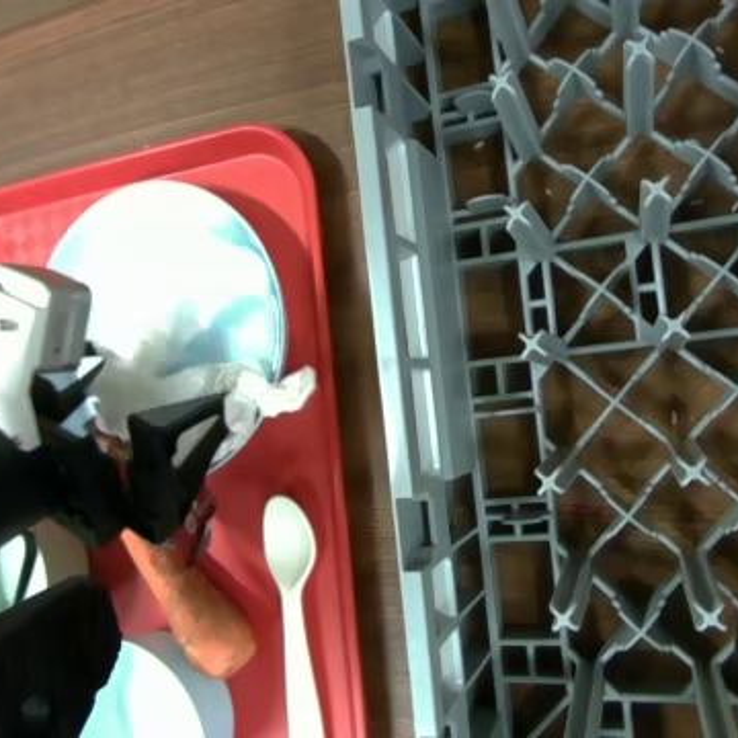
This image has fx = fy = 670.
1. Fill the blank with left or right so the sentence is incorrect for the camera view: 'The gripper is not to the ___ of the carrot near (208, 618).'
right
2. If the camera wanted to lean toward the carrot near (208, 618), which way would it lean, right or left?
left
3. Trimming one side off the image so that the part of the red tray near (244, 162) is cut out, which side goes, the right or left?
left
